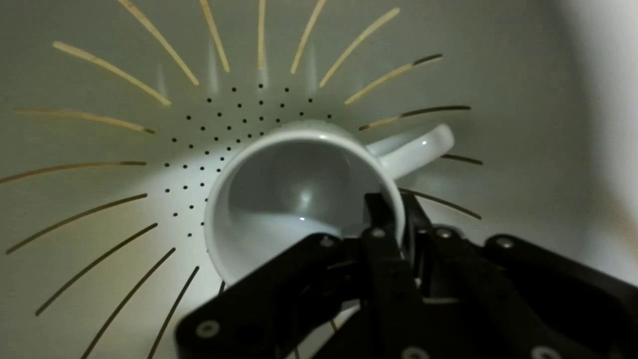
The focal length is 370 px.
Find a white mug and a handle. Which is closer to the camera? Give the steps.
White mug: at (291, 186), depth ~ 22.2 cm
Handle: at (404, 153), depth ~ 17.0 cm
Depths: 17.0 < 22.2
Closer: handle
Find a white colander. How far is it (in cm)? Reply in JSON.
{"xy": [149, 83], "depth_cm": 19.7}
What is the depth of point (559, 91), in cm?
13.2
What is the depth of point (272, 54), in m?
0.215
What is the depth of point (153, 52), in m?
0.183
